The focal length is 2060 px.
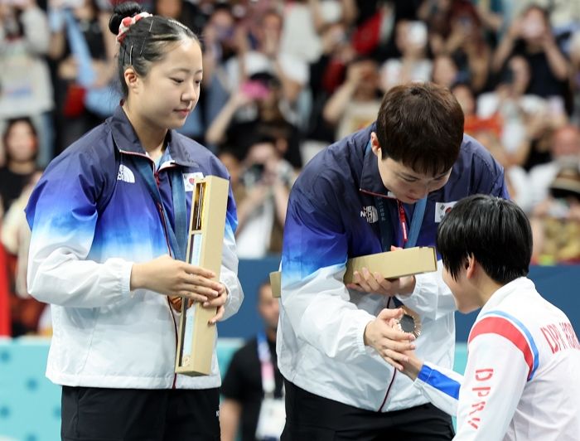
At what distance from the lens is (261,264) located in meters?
12.3

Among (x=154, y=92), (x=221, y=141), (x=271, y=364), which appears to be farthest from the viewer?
(x=221, y=141)

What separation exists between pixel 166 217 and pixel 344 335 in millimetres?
686

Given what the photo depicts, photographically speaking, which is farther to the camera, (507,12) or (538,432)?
(507,12)

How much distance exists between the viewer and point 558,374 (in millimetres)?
5586

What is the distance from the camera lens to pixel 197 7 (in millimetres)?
17125

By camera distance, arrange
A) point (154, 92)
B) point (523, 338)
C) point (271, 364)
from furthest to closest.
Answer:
point (271, 364) → point (154, 92) → point (523, 338)

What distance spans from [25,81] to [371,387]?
10.0 meters

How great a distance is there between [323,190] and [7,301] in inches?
268

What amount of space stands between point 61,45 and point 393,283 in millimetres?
10220

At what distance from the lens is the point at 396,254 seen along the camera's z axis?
6.47 meters

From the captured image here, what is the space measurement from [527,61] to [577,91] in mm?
483

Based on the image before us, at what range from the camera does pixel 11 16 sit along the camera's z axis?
16734 mm

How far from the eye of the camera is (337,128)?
16.5 meters

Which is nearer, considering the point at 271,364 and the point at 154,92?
the point at 154,92

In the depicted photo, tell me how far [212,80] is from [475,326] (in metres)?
10.7

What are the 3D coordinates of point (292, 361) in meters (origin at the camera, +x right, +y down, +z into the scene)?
(0.01, 0.49, 7.22)

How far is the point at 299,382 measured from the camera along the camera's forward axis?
7125 mm

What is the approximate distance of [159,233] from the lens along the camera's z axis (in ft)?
21.5

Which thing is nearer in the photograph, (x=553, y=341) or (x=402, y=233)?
(x=553, y=341)

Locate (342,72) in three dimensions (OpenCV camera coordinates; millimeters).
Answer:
(430, -1209, 16812)

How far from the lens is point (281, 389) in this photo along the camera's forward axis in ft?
35.2

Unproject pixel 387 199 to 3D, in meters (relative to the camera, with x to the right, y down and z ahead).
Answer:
(0.32, -0.07, 6.84)
